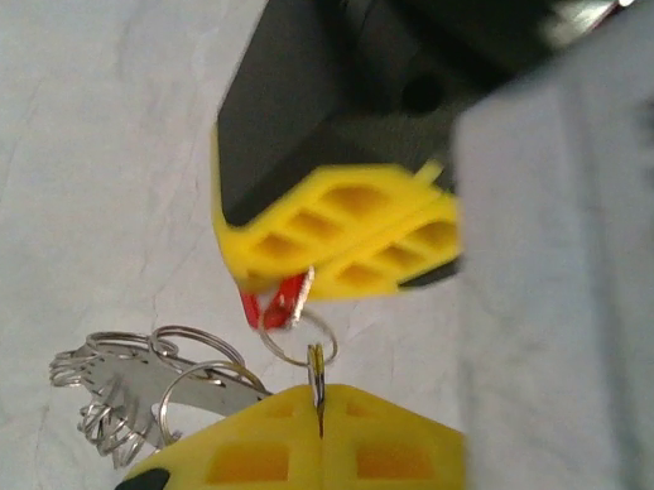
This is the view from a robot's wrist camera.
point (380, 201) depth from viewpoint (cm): 8.6
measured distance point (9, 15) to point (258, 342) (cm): 37.0
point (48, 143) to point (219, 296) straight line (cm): 17.3
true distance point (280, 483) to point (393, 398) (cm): 25.8
